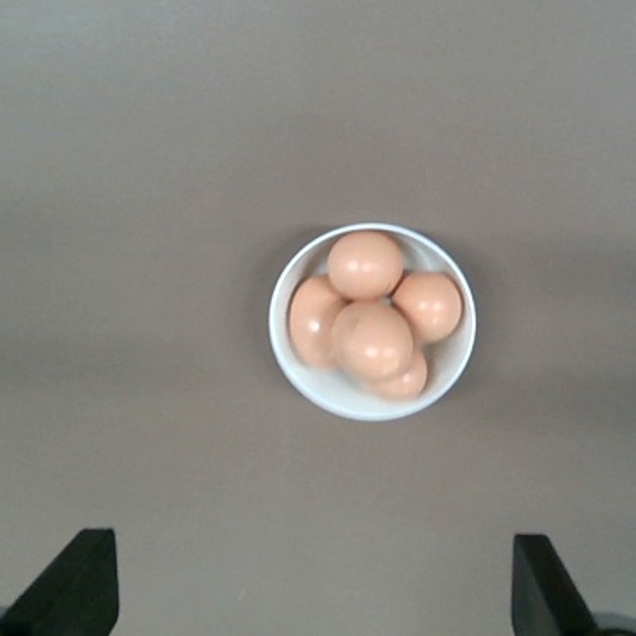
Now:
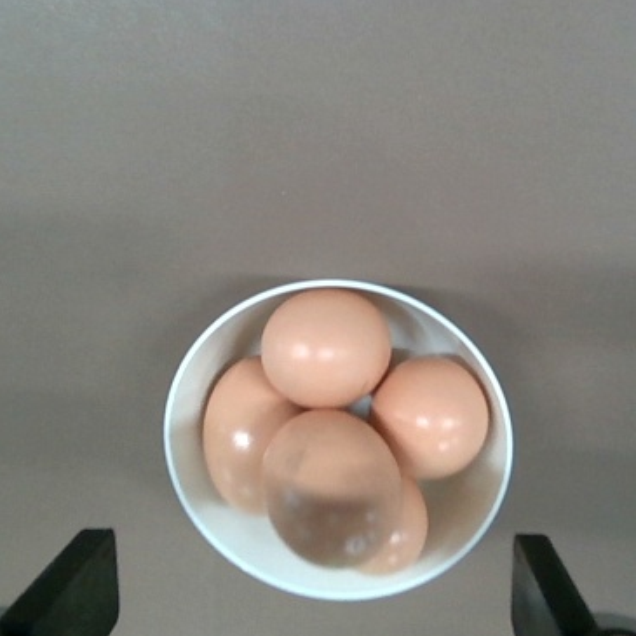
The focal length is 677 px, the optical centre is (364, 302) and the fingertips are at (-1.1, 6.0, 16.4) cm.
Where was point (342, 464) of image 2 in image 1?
[378, 327]
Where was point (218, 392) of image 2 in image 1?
[298, 297]
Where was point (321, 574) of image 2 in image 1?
[364, 399]
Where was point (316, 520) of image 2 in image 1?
[364, 358]
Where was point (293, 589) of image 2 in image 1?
[346, 413]
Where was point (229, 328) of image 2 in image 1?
[306, 256]
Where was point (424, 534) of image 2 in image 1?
[424, 377]
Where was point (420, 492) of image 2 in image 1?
[422, 351]
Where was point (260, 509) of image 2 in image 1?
[327, 365]
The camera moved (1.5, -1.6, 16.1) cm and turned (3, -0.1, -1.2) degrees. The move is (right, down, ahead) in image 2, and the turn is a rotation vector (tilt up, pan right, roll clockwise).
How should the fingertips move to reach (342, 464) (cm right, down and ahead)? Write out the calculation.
Same point in image 1: (378, 327)
Lens distortion: small
Without the rotation = (378, 327) rotated by (-3, 0.1, 1.2) degrees = (378, 363)
Parallax in y = 363 - 464 = -101 px
Pixels from centre = 363 - 302 = 61 px
Depth = (focal length * move down - pixels from centre * move ahead) / parallax = (677 * (-1.6) - 61 * 16.1) / (-101) = (-1083.2 - 982.1) / (-101) = -2065.3 / (-101) = 20.4 cm
Right of the camera = (x - centre x) * depth / focal length = (342 - 364) * 20.4 / 677 = -0.7 cm
Down from the camera = (y - centre y) * depth / focal length = (464 - 302) * 20.4 / 677 = 4.9 cm
From the fingertips = (right, down, depth) - fingertips = (-0.7, 4.9, 20.4) - (-1.1, 6.0, 16.4) = (0.4, -1.1, 4.0) cm
Between the fingers? no
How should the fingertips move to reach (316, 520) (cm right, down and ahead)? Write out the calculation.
Same point in image 1: (364, 358)
Lens distortion: small
Without the rotation = (364, 358) rotated by (-3, 0.1, 1.2) degrees = (364, 394)
Parallax in y = 394 - 520 = -126 px
Pixels from centre = 394 - 302 = 92 px
Depth = (focal length * move down - pixels from centre * move ahead) / parallax = (677 * (-1.6) - 92 * 16.1) / (-126) = (-1083.2 - 1481.2) / (-126) = -2564.4 / (-126) = 20.4 cm
Right of the camera = (x - centre x) * depth / focal length = (316 - 364) * 20.4 / 677 = -1.4 cm
Down from the camera = (y - centre y) * depth / focal length = (520 - 302) * 20.4 / 677 = 6.6 cm
From the fingertips = (right, down, depth) - fingertips = (-1.4, 6.6, 20.4) - (-1.1, 6.0, 16.4) = (-0.3, 0.6, 4.0) cm
Between the fingers? no
